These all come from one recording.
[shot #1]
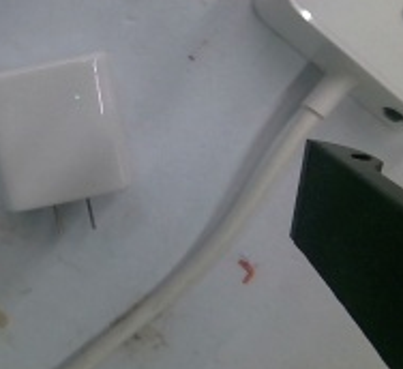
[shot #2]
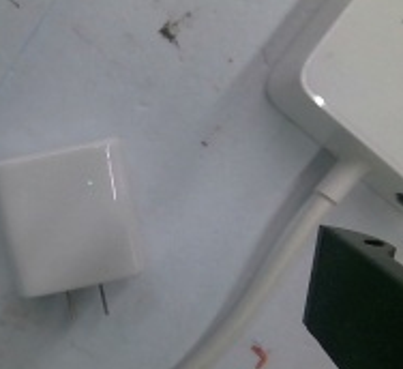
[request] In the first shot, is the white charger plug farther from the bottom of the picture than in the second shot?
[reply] yes
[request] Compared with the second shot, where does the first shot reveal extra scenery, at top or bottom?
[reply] bottom
